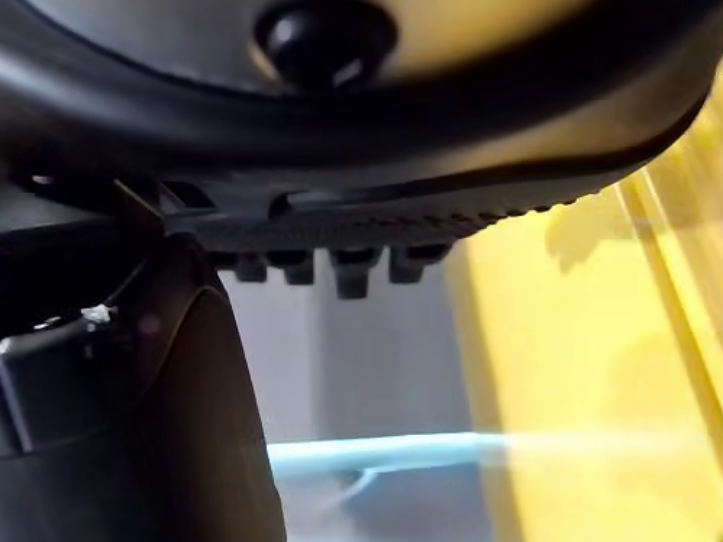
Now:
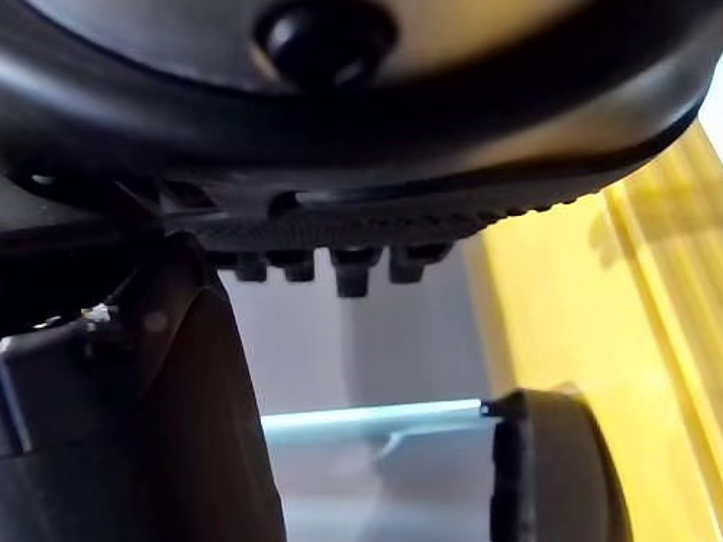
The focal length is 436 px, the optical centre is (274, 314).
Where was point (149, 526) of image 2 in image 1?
on the gripper
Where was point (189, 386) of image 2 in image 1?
on the gripper
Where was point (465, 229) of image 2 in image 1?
on the gripper
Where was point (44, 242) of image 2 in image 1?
on the gripper
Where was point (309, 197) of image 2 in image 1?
on the gripper
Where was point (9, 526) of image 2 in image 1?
on the gripper
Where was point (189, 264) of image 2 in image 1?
on the gripper
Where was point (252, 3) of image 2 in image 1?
on the gripper
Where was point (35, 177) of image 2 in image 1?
on the gripper
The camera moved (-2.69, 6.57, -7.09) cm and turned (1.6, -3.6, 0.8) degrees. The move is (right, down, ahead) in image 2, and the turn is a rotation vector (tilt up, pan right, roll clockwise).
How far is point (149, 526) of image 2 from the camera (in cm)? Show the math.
Match in image 1: it moves with the camera, so can't triangulate
Depth ≈ 6.2 cm
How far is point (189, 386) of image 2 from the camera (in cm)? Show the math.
Match in image 1: it moves with the camera, so can't triangulate
Depth ≈ 6.6 cm
